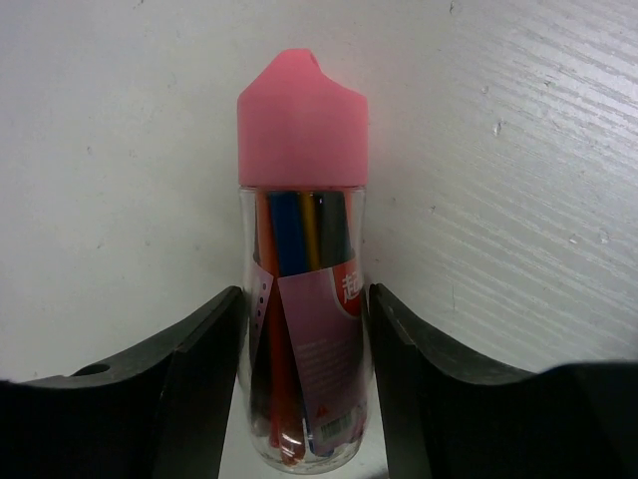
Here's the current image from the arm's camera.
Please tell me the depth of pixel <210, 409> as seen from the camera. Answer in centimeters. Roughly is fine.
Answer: 10cm.
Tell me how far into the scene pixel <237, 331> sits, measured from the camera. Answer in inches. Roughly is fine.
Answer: 5in.
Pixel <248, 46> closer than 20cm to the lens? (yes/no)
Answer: Yes.
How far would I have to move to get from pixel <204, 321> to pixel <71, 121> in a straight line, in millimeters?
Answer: 138mm.
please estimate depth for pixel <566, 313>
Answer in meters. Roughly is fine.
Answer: 0.14m.
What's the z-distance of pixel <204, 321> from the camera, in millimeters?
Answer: 104mm.
